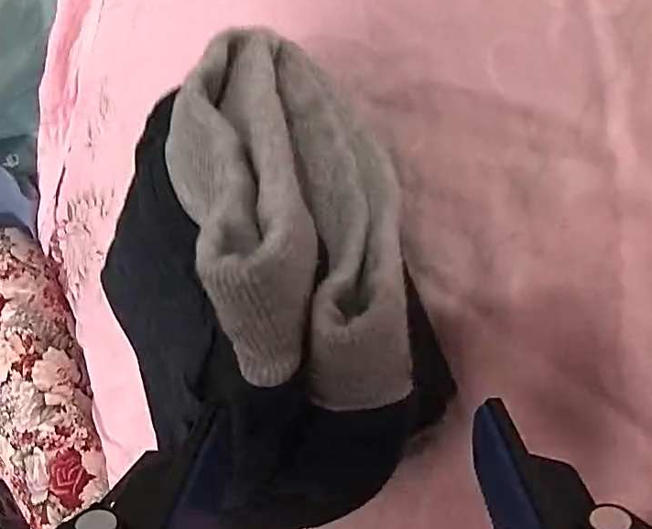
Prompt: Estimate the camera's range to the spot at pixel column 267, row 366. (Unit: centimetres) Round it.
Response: 14 cm

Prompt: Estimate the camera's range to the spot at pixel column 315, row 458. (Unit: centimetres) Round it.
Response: 15 cm

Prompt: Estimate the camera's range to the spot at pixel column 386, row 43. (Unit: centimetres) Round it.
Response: 18 cm

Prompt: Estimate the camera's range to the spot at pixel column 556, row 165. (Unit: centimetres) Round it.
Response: 13 cm

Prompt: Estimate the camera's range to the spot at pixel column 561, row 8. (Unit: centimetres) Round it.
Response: 12 cm

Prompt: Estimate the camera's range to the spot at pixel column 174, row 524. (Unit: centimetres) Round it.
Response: 8 cm

